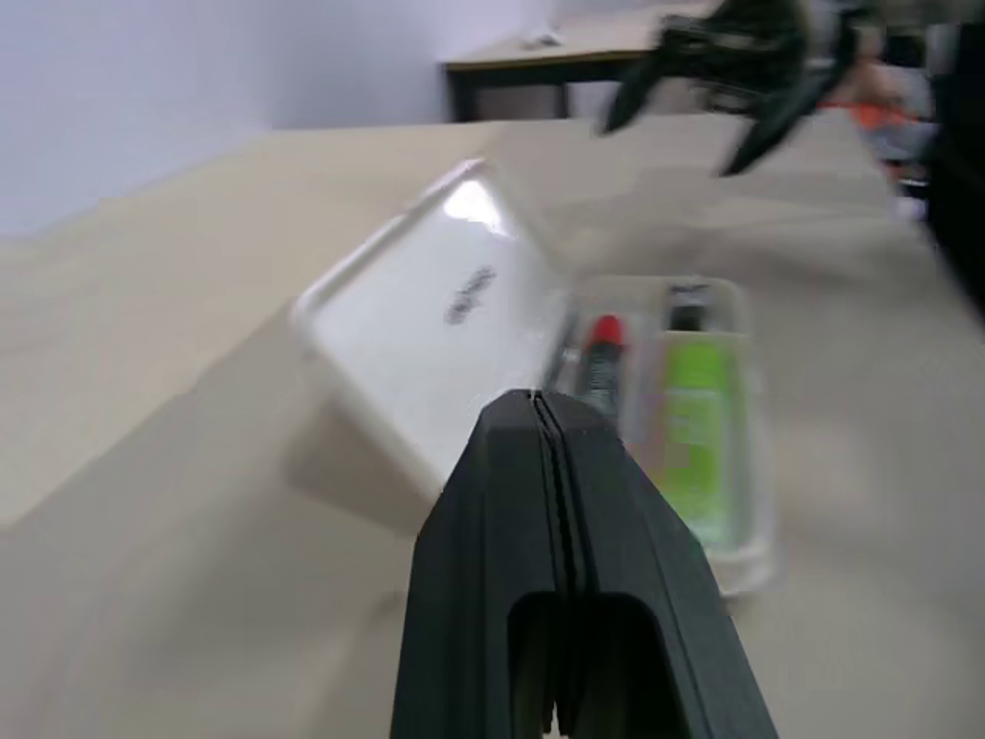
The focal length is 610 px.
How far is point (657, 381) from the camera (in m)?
0.243
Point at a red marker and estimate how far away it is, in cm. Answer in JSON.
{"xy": [596, 385], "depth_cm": 23.3}
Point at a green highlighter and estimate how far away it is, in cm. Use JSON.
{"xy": [693, 478], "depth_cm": 19.5}
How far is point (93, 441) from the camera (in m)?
0.269
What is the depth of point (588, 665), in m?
0.063
